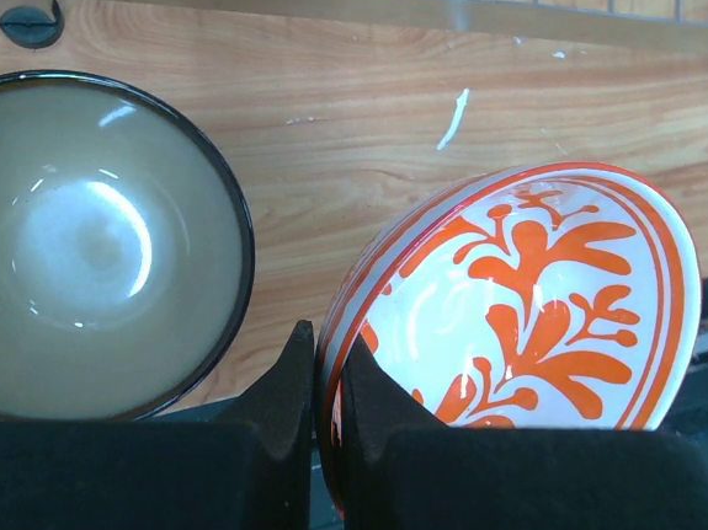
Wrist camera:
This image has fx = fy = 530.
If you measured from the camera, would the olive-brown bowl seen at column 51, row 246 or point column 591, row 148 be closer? Should be the olive-brown bowl seen at column 51, row 246.
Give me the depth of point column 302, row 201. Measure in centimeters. 24.1 cm or so.
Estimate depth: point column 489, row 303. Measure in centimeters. Its depth is about 17.6 cm.
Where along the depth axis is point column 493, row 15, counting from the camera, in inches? 9.0 in.
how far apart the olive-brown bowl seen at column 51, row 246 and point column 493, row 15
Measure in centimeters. About 20.5 cm.
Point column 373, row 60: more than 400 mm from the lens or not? no
